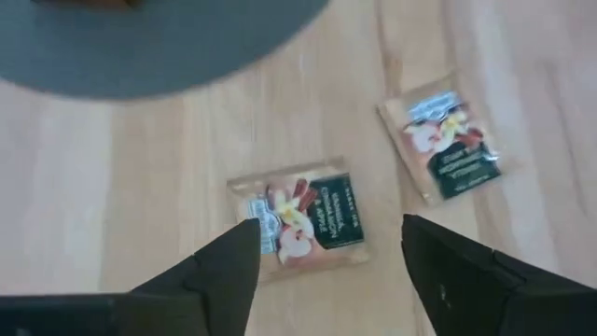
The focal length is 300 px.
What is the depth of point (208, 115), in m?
0.207
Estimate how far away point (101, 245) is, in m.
0.187
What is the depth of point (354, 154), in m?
0.202
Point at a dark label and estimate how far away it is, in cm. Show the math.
Pixel: (332, 214)
Opposite edges: (324, 179), (340, 246)
Span in pixels = sqrt((340 - 324)**2 + (246 - 179)**2) = 69 px
Actual span ~ 4.3 cm
Depth = focal length * actual span / span in pixels = 300 * 4.3 / 69 = 18.7 cm
